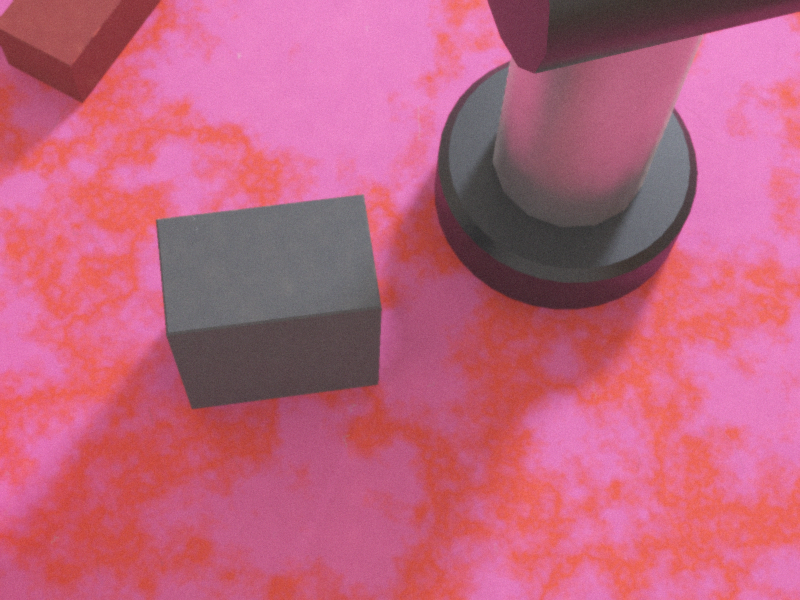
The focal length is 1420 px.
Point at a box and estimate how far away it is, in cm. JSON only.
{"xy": [271, 300], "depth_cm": 47.2}
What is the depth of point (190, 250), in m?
0.479
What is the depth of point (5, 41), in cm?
57.6
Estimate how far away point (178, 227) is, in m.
0.482
